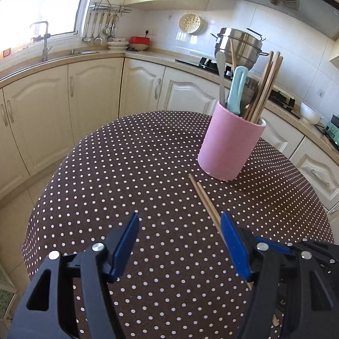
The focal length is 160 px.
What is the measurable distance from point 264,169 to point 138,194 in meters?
0.28

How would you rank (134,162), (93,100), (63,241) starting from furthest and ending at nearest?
1. (93,100)
2. (134,162)
3. (63,241)

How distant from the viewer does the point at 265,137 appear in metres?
0.64

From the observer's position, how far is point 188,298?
4.79 inches

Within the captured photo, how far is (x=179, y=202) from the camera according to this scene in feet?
0.68

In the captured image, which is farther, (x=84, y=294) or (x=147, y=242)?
(x=147, y=242)

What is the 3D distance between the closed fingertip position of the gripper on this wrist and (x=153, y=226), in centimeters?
6.2

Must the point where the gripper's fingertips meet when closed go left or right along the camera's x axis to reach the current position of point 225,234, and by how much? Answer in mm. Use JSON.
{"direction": "right", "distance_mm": 31}

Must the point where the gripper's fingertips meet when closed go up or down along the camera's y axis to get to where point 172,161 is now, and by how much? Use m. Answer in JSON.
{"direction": "up", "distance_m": 0.052}

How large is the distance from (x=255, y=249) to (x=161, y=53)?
160.9 cm

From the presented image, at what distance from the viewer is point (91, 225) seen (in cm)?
15.9

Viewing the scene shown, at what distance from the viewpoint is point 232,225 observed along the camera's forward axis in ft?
0.30

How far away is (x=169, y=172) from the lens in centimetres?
24.2

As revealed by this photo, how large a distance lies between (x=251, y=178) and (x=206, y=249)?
0.17m

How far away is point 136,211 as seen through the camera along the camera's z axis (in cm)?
18.7

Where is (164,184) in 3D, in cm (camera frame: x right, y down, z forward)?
(-0.7, 2.2, 22.3)

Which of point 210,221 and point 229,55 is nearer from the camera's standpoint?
point 210,221

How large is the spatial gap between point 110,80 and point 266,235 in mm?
1225

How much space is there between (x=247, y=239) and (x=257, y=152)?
33.7 cm

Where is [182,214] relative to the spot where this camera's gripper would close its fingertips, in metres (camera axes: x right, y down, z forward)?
(0.008, 0.018, 0.064)

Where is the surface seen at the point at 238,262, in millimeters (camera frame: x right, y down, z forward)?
(37, 51, 71)

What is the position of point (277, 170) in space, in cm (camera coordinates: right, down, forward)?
(25.5, 0.2, 32.0)

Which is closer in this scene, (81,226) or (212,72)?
(81,226)

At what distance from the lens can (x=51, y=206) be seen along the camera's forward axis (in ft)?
0.52

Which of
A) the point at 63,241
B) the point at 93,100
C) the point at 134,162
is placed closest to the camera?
the point at 63,241

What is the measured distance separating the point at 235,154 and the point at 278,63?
192 millimetres

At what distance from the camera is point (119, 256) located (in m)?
0.07
